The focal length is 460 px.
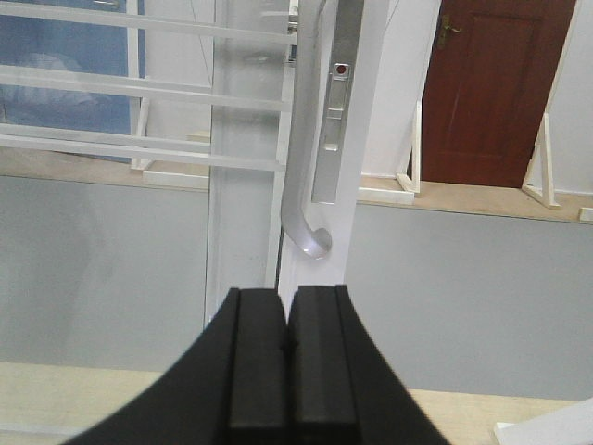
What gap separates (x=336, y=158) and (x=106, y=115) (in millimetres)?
256

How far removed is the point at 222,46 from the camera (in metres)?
0.46

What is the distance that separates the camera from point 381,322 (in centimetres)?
169.6

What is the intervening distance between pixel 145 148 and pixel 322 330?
46.2 cm

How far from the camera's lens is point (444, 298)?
6.241 ft

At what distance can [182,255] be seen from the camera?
0.56 m

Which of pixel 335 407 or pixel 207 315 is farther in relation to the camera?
pixel 207 315

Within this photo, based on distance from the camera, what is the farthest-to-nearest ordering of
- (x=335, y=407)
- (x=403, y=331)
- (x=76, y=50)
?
(x=403, y=331) > (x=76, y=50) > (x=335, y=407)

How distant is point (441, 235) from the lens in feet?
8.12

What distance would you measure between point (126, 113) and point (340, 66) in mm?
235

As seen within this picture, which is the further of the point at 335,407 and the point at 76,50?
the point at 76,50

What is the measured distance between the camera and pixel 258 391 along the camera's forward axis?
7.8 cm

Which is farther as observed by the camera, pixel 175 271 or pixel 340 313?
pixel 175 271

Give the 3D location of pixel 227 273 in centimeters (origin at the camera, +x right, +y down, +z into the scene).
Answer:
(-7.3, 8.2, 54.7)

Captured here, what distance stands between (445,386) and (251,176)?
1.20m

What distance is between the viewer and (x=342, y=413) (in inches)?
2.84

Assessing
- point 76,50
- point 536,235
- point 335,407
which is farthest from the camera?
point 536,235

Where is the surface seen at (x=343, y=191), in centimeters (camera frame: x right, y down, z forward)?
(6.2, -1.5, 51.9)

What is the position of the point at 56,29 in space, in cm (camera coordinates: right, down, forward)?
(-24.0, -18.0, 47.3)

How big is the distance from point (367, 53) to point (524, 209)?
111.74 inches

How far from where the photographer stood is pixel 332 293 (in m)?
0.10

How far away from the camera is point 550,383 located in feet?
4.91

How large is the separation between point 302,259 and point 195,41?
0.27 meters
